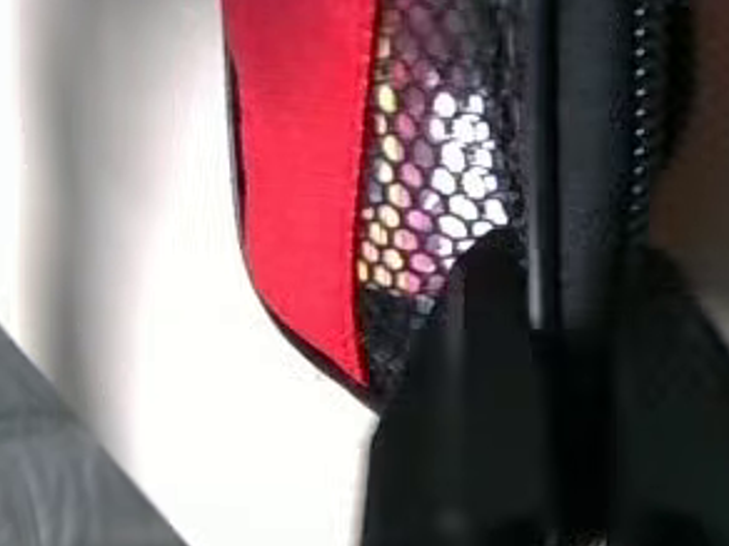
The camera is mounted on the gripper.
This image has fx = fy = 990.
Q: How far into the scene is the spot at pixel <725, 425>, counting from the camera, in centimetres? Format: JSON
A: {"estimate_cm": 8.7}
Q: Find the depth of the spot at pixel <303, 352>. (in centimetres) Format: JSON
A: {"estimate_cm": 17.0}
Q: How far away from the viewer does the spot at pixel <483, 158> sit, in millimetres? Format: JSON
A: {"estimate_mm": 123}
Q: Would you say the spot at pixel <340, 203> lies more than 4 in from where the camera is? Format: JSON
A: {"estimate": true}
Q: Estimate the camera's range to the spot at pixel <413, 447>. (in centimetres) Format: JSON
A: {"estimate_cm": 9.1}
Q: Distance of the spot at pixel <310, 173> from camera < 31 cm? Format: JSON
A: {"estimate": true}
